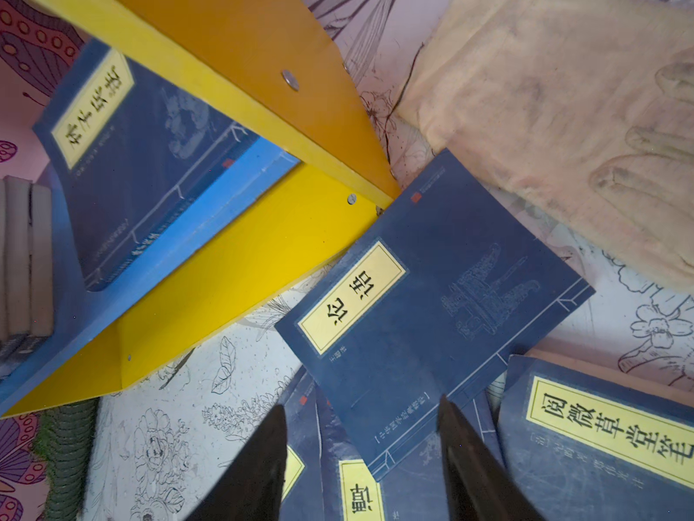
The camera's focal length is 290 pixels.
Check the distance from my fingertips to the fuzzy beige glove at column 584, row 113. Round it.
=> 9 inches.
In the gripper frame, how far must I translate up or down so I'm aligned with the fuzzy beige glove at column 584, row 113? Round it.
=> Up: 3 inches.
